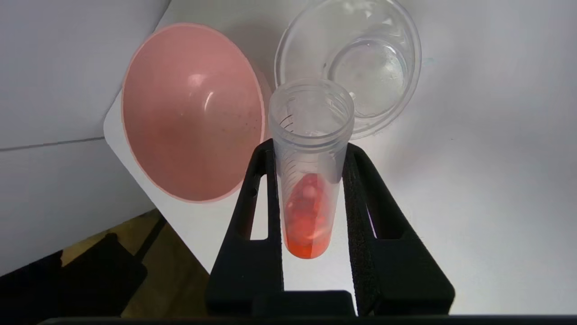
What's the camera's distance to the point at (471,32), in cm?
About 22.0 centimetres
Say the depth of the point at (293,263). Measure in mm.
About 320 millimetres
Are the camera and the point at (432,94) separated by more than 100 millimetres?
Yes
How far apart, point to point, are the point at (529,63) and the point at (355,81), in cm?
About 12.5 centimetres
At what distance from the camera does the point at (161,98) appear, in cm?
About 29.3 centimetres
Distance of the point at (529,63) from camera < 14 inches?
Yes
